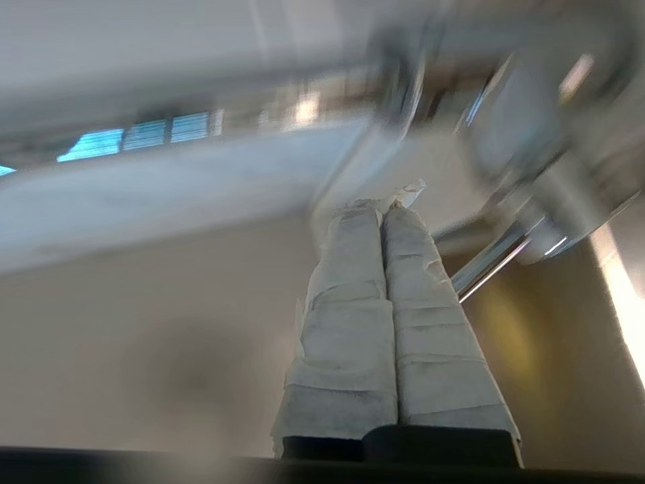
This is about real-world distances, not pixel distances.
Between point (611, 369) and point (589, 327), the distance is 0.05 m.
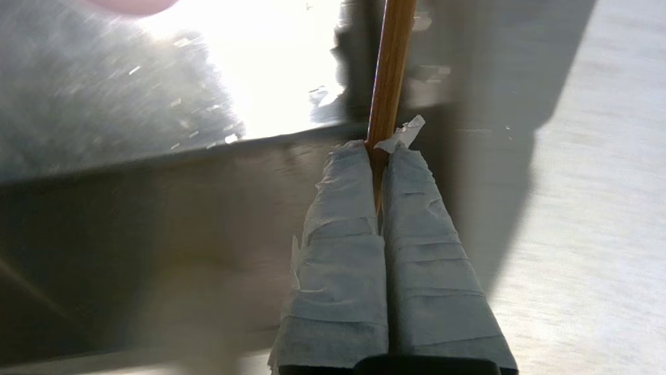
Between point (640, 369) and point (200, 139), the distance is 0.39 m.
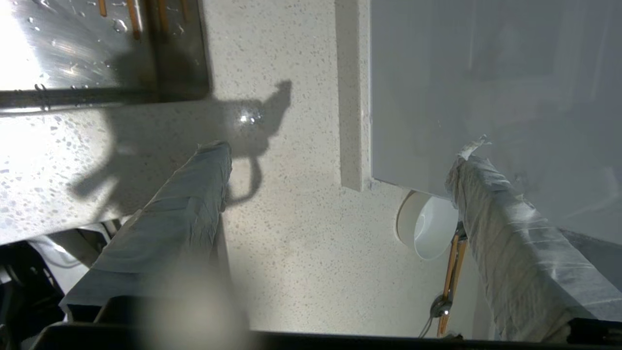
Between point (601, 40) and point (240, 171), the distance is 0.31 m.
